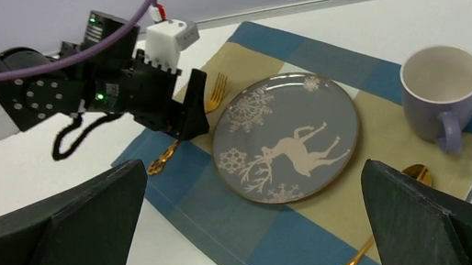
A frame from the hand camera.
Held up at the same distance, which would hide a larger area of the wall behind it, the mug or the plate at 286,135?
1) the plate 2) the mug
1
Moving sideways at a steady speed, the mug would exit the picture quickest by heading which way, left or right?
1) left 2) right
2
Which would use up less space in a suitcase: the plate at 286,135 or the mug?
1) the mug 2) the plate
1
